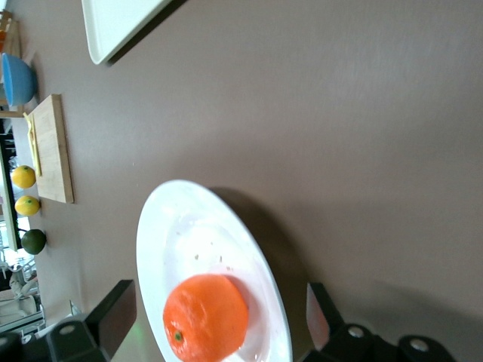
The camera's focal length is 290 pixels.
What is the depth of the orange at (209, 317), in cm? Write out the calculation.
True span ≈ 6.9 cm
Opposite edges: (163, 317), (247, 317)
Apparent span = 247 - 163 = 84 px
Depth = focal length · true span / apparent span = 290 · 6.9 / 84 = 23.8 cm
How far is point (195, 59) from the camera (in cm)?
27.8
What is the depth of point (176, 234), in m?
0.326
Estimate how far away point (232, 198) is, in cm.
26.5
